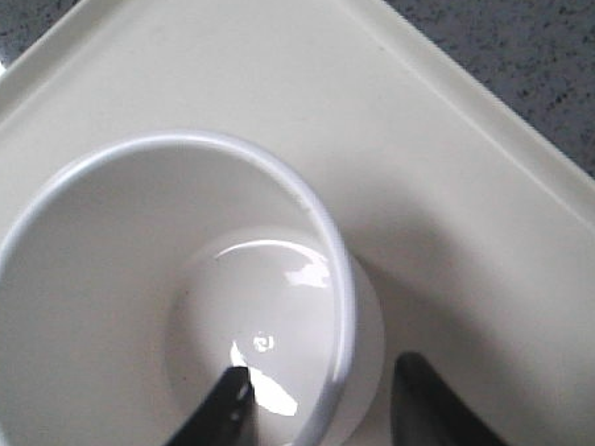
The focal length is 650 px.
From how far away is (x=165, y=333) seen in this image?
0.234 m

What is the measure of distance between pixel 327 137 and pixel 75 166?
4.18 inches

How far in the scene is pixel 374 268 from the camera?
22.9 cm

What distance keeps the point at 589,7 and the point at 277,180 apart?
15.3cm

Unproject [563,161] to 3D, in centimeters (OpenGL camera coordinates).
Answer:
(8.7, 2.0, -21.0)

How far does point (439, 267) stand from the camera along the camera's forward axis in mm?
223

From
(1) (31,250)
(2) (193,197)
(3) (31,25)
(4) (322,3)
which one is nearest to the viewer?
(1) (31,250)

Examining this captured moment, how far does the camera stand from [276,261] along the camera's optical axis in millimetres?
239

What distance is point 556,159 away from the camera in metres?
0.212

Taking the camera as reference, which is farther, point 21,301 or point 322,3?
point 322,3

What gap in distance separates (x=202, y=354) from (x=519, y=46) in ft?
0.527

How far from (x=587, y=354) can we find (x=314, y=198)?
0.114 meters

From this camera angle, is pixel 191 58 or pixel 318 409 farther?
pixel 191 58

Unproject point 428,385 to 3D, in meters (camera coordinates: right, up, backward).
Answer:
(0.020, -0.025, -0.099)

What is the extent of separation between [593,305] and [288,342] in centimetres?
10.2

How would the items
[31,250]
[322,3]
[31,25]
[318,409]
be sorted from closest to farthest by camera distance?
1. [318,409]
2. [31,250]
3. [322,3]
4. [31,25]

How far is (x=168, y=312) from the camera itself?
0.774 feet

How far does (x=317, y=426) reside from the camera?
0.135 m

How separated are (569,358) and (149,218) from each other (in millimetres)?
138

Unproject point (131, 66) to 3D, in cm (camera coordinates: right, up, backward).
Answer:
(-6.9, 6.5, -27.6)

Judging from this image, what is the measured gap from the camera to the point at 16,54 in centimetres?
29.5

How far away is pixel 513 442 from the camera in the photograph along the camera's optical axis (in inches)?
8.00

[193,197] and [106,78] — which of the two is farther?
[106,78]
